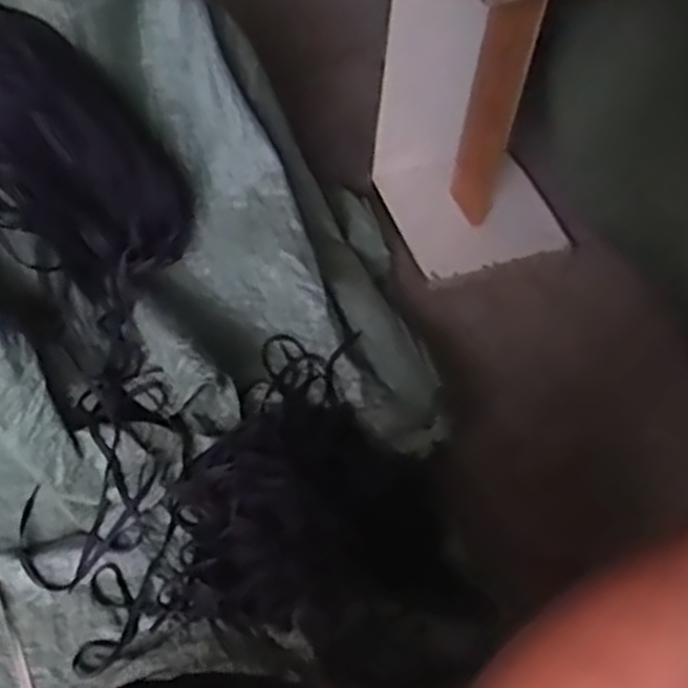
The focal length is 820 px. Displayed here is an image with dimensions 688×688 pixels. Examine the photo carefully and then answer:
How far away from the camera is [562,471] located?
1.031m

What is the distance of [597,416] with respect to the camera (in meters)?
1.014

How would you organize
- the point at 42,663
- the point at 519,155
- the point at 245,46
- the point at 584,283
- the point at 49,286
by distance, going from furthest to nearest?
the point at 519,155 > the point at 584,283 > the point at 245,46 > the point at 49,286 > the point at 42,663

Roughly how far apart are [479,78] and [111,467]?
0.637 m

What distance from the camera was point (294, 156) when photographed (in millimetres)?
1052

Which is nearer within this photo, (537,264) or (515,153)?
(537,264)

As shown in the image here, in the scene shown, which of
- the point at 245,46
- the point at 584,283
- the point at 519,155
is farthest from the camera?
the point at 519,155

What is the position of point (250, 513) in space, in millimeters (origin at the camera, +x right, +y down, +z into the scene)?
(-94, 169, 804)

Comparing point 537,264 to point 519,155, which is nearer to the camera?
point 537,264

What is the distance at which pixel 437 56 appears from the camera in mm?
1027

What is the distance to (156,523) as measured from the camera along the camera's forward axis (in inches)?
33.46

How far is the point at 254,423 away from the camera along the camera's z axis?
2.972 ft

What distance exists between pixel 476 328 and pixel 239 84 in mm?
422

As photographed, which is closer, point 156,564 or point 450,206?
point 156,564

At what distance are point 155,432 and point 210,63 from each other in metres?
0.421

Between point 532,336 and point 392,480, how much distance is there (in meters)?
0.318

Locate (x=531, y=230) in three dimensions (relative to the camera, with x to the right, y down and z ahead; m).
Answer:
(0.264, -0.159, 1.207)

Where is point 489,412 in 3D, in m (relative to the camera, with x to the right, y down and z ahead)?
(0.182, 0.088, 1.050)

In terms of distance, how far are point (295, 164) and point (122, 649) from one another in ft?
2.015

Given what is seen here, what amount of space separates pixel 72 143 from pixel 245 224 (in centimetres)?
24.0

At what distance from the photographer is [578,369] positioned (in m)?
1.044

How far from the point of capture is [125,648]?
2.559 ft

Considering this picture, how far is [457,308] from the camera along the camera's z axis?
1.098 metres
